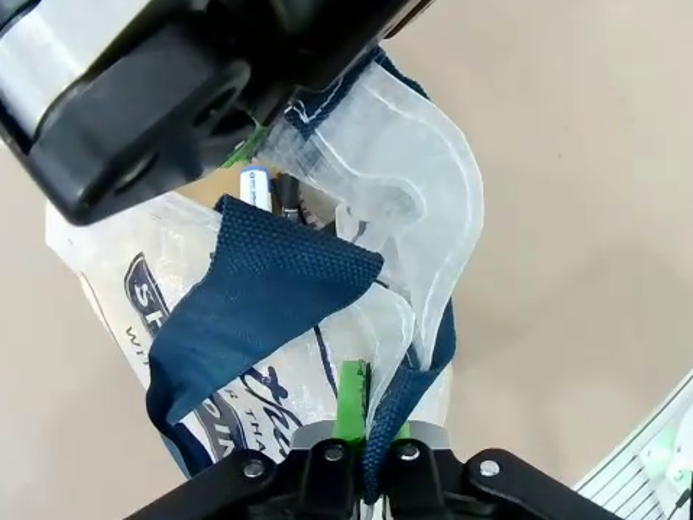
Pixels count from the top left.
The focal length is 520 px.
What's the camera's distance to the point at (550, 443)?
43.3 centimetres
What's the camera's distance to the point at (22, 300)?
34.6 centimetres
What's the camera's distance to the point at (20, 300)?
34.6 centimetres
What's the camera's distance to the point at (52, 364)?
35.2 centimetres
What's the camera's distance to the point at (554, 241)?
43.0 centimetres
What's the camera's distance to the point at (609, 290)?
44.3 centimetres
